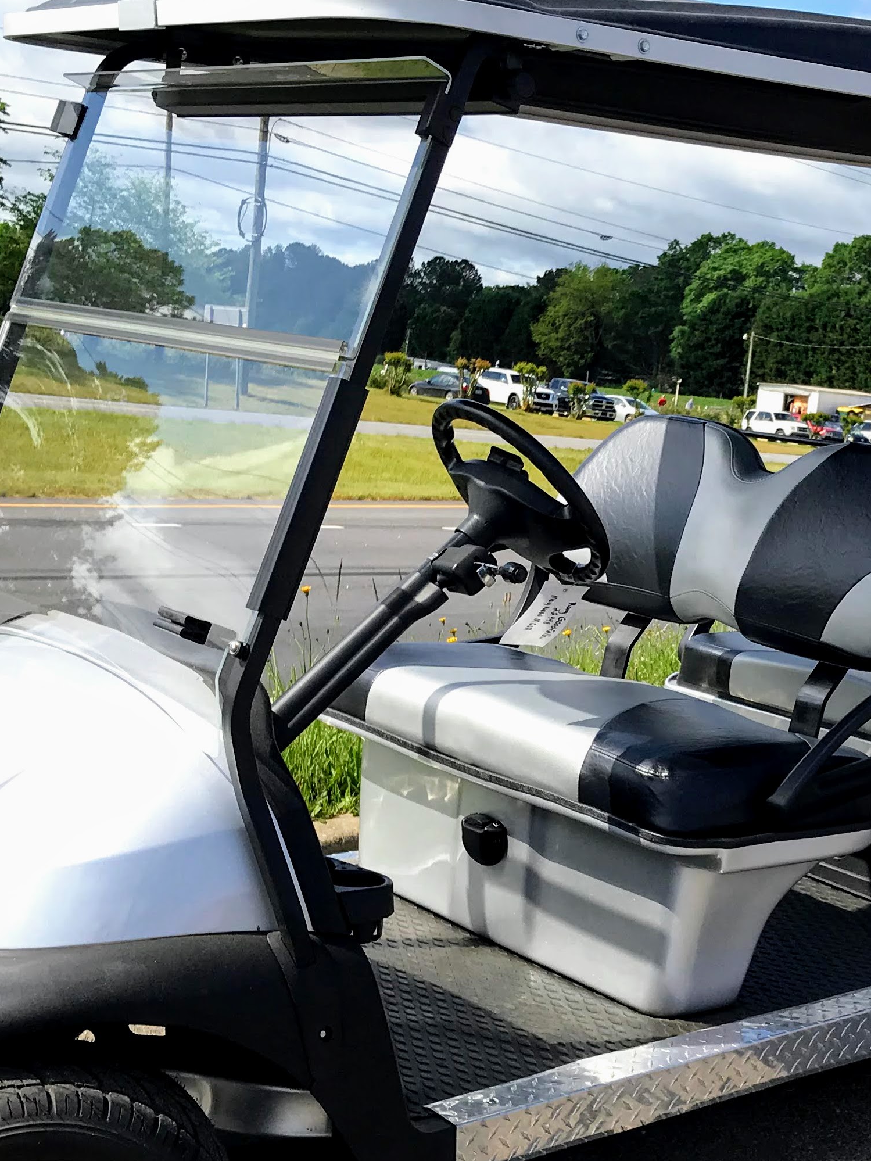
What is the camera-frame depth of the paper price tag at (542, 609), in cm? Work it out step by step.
Edge pixels: (499, 643), (582, 587)
Actual size parallel to the image plane ≈ 17.5 cm
Size in the image = √((582 − 499)² + (643 − 587)²) = 100 px
Focal length ≈ 1400 px
Depth = focal length × actual size ÷ size in the image = 1400 × 17.5 ÷ 100 = 245.0 cm
